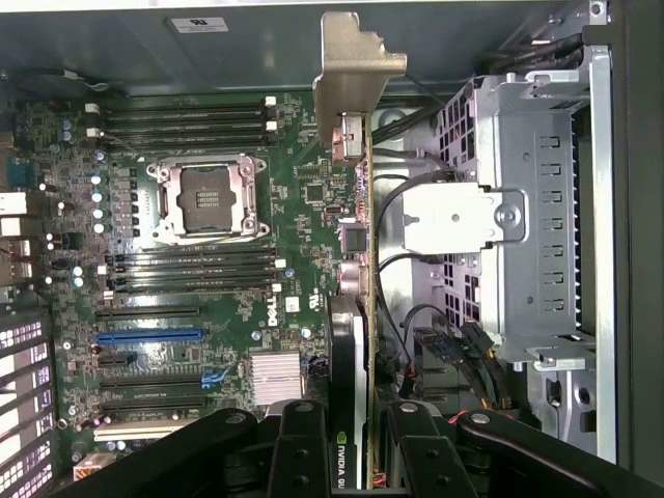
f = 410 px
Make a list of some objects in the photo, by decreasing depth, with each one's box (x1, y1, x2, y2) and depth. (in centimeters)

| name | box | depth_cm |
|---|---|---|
| black memory slot | [100, 395, 206, 413] | 35.8 |
| black memory slot | [100, 374, 201, 390] | 35.7 |
| silver heatsink | [250, 351, 302, 406] | 35.6 |
| blue expansion slot | [96, 328, 204, 345] | 35.4 |
| green computer motherboard | [15, 92, 357, 465] | 35.4 |
| black memory slot | [95, 306, 201, 321] | 35.3 |

